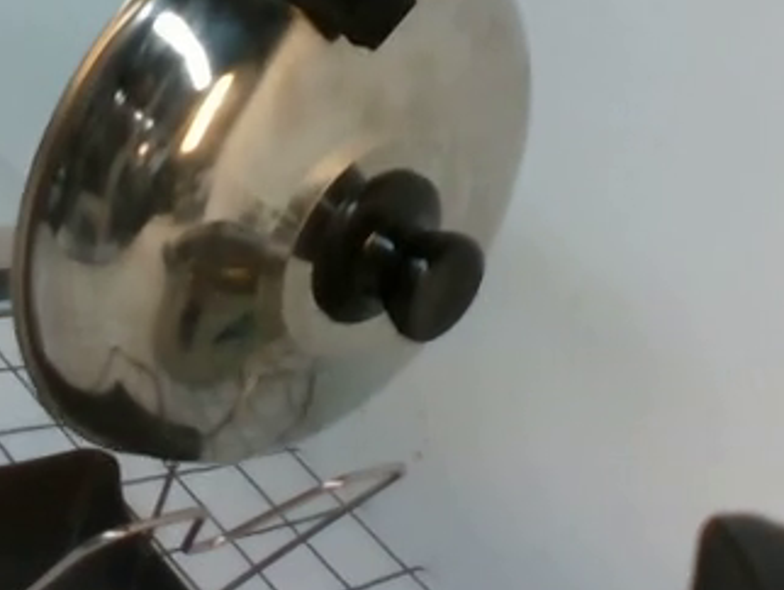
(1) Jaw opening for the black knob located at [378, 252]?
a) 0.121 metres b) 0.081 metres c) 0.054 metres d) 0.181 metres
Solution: c
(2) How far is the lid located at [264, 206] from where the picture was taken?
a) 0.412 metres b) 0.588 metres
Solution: a
